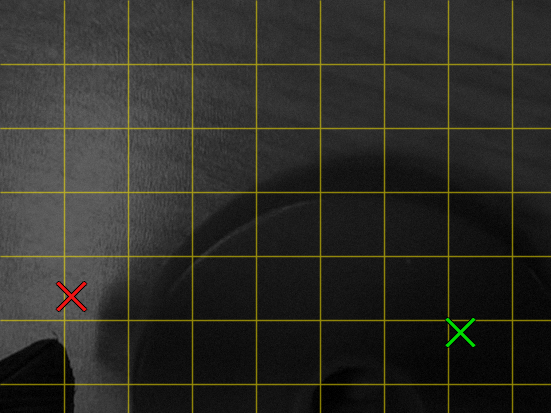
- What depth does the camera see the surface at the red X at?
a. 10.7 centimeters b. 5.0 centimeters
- a
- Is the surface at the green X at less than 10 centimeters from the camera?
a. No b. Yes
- b
